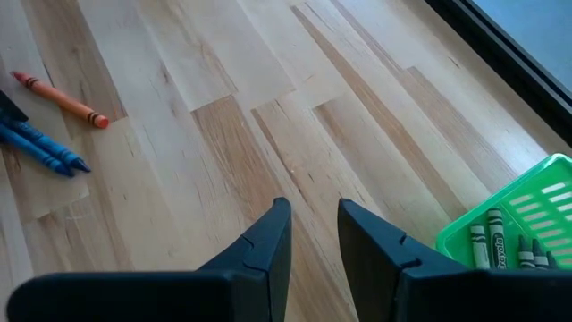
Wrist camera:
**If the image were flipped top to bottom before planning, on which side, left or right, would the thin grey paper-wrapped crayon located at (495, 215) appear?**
Right

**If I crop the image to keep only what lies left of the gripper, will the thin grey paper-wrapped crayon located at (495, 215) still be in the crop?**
No

